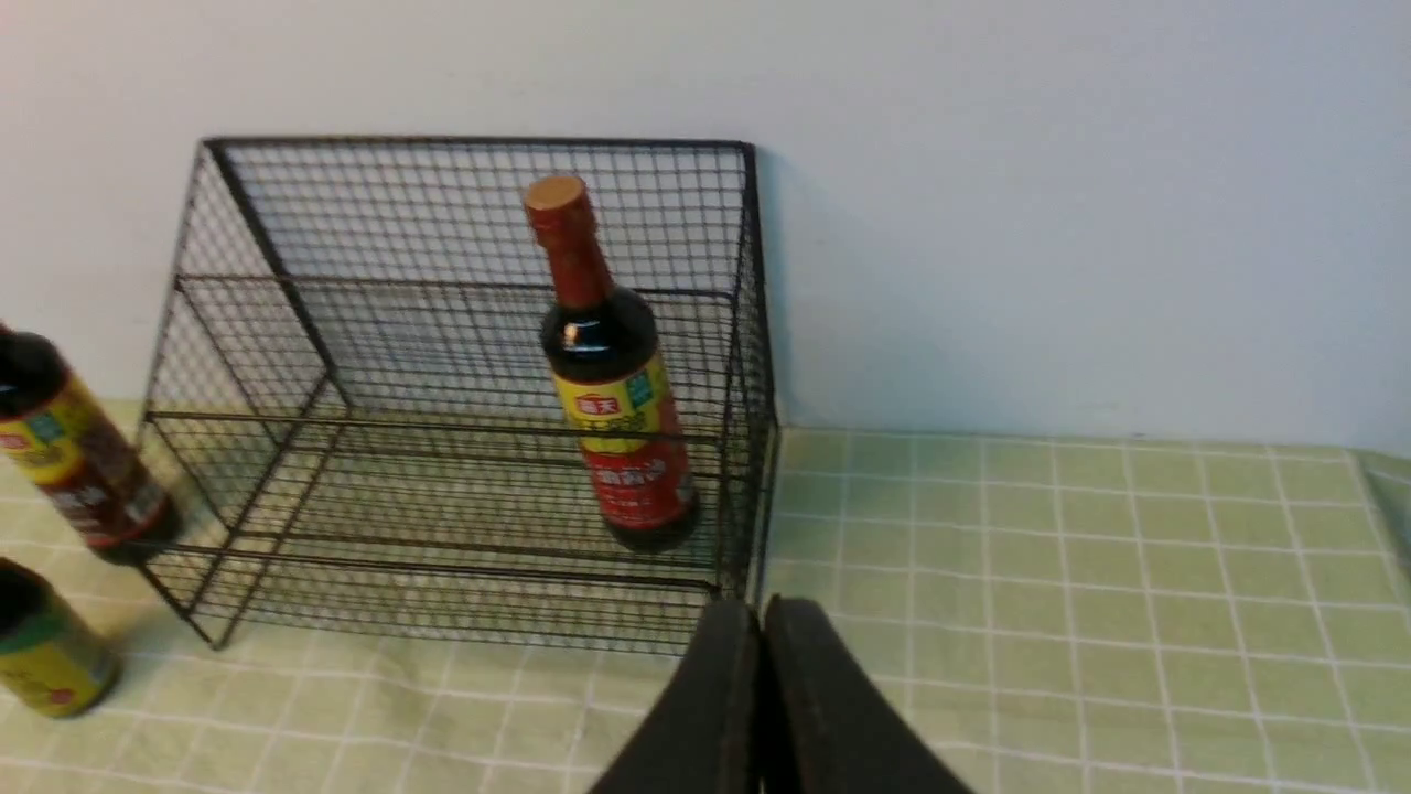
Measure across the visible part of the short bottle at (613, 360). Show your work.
Real size ≈ 5.8 cm
Opposite edges: (555, 380), (658, 346)
Apparent size = sqrt((658 - 555)^2 + (380 - 346)^2) = 108 px
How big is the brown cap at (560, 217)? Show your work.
Real size ≈ 3.4 cm
Opposite edges: (551, 176), (565, 241)
Apparent size = sqrt((565 - 551)^2 + (241 - 176)^2) = 66 px
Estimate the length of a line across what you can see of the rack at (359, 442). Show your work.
Real size ≈ 32.3 cm
Opposite edges: (455, 638), (461, 138)
Apparent size = sqrt((461 - 455)^2 + (638 - 138)^2) = 500 px
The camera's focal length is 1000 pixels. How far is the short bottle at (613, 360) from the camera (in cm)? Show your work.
Depth = focal length * real size / apparent size = 1000 * 5.8 / 108 = 53.7 cm
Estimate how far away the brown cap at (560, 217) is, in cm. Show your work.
Depth = focal length * real size / apparent size = 1000 * 3.4 / 66 = 51.5 cm
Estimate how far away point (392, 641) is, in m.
0.664
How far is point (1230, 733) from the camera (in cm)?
55.1
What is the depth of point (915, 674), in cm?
60.0
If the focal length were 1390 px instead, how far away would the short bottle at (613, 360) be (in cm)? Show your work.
Depth = focal length * real size / apparent size = 1390 * 5.8 / 108 = 74.6 cm
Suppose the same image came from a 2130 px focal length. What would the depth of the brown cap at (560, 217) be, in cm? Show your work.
Depth = focal length * real size / apparent size = 2130 * 3.4 / 66 = 109.7 cm
